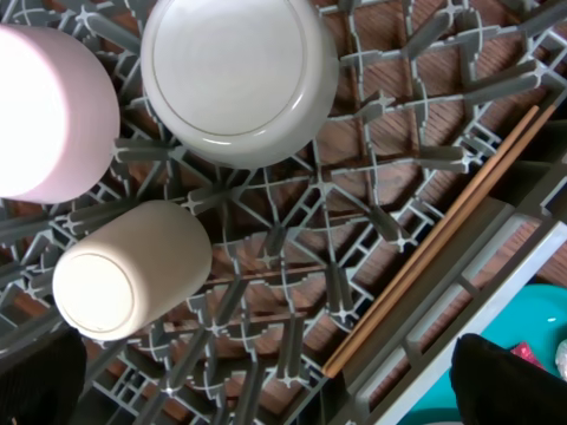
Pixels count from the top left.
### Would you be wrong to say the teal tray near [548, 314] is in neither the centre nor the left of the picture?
no

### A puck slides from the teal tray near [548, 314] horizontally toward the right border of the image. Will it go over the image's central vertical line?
no

